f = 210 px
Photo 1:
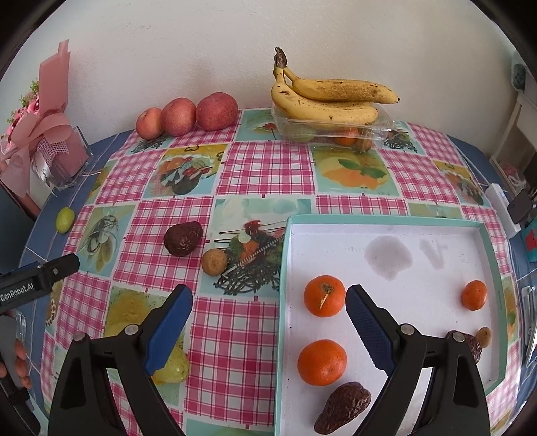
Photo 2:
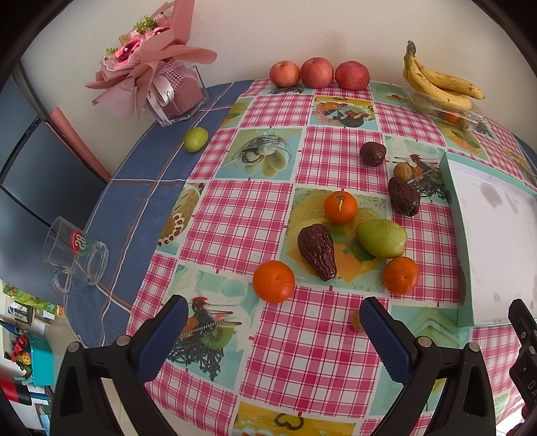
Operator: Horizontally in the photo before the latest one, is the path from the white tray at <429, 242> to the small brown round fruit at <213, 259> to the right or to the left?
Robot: Left
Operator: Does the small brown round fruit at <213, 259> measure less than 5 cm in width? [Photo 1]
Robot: Yes
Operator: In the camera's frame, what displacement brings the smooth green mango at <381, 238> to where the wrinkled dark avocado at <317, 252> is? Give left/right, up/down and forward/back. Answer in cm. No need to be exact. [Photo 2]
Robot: 6 cm left, 1 cm down, 2 cm forward
